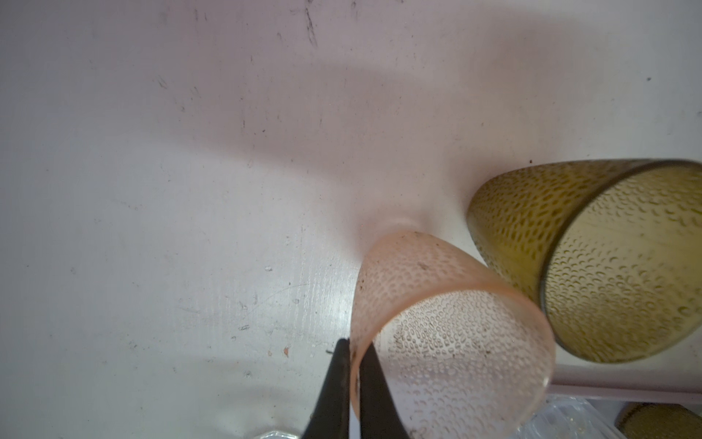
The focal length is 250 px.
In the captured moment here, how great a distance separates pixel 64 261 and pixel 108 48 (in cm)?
12.5

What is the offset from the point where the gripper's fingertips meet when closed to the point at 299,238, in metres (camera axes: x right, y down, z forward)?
(-0.033, -0.037, 0.064)

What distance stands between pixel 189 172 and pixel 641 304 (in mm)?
232

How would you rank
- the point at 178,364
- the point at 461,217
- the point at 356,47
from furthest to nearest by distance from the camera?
the point at 178,364 → the point at 461,217 → the point at 356,47

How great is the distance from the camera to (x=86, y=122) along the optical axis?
0.136m

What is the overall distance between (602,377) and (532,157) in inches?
7.44

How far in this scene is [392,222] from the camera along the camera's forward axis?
15.8cm

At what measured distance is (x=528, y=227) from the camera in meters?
0.095

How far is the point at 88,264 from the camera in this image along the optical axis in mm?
157

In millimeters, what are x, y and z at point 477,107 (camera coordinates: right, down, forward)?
(72, -59, 142)

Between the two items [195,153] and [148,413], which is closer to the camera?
[195,153]

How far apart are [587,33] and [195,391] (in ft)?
1.099

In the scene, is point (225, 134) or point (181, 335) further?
point (181, 335)

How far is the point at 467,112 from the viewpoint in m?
0.143

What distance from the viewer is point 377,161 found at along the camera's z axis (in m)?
0.148

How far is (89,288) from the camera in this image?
161 mm

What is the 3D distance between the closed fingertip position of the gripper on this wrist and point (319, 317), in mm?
85

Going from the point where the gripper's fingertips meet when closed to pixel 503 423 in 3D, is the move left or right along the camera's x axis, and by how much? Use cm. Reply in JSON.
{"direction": "right", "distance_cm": 6.1}

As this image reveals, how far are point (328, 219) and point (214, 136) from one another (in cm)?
7.9

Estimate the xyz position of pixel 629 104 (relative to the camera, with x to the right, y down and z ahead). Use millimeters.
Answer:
(164, -62, 146)

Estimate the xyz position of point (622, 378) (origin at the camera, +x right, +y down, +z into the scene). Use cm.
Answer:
(22.2, 12.5, 20.2)

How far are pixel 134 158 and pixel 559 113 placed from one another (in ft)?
0.819

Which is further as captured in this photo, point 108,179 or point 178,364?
point 178,364

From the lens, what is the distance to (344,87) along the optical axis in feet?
0.449

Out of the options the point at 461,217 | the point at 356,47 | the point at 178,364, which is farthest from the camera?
the point at 178,364

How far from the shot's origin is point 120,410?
18.8cm

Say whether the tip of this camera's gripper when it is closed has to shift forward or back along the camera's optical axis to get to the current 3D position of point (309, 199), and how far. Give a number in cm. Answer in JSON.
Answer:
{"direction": "forward", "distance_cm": 5.8}
